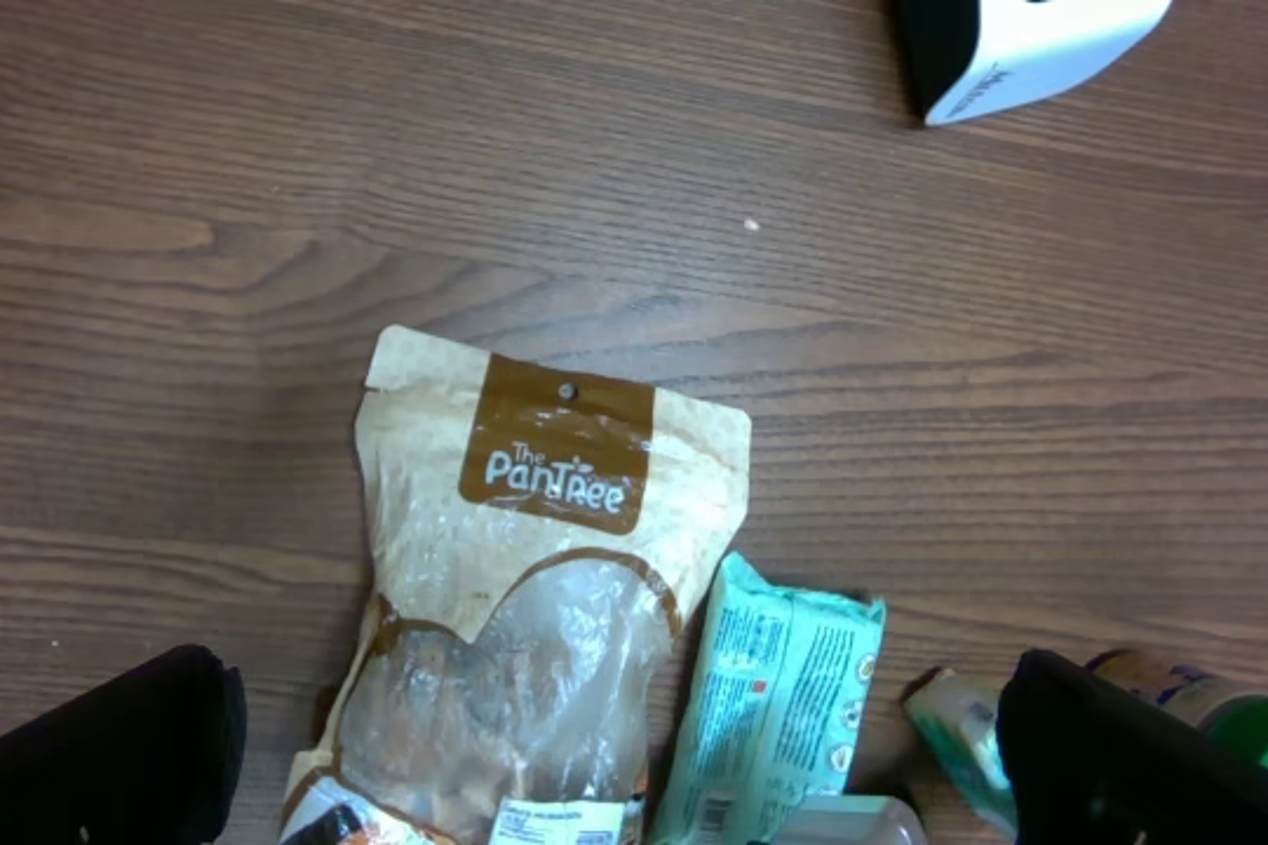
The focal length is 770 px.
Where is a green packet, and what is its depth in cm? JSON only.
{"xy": [769, 731], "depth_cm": 30.8}
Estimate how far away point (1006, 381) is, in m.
0.350
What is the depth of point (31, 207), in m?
0.281
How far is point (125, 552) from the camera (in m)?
0.287
